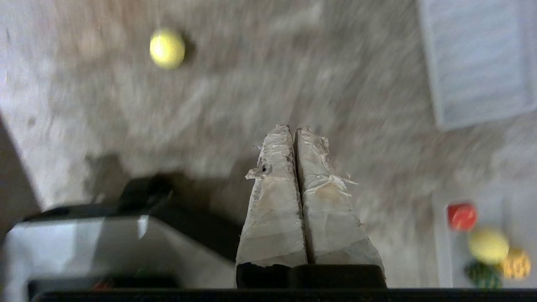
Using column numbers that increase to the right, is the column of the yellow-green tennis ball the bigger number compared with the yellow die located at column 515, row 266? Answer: no
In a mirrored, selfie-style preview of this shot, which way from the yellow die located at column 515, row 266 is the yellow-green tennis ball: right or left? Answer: right
